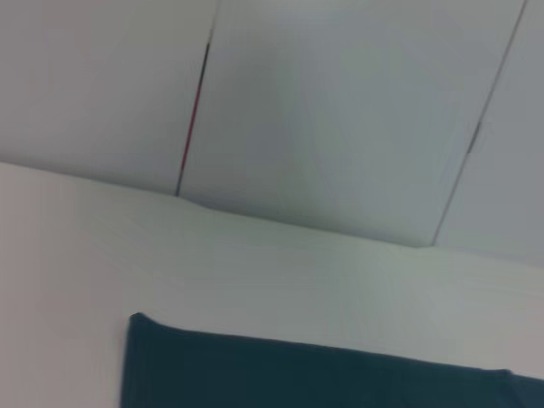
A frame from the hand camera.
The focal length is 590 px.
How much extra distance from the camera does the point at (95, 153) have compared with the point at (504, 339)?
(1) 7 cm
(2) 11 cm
2
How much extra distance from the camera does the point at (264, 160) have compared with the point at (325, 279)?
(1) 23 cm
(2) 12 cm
2
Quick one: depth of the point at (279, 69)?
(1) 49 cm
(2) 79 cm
2
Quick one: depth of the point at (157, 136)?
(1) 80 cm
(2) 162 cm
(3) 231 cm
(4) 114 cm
1
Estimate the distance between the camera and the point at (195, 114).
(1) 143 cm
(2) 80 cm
2
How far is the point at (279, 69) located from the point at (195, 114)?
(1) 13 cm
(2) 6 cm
1
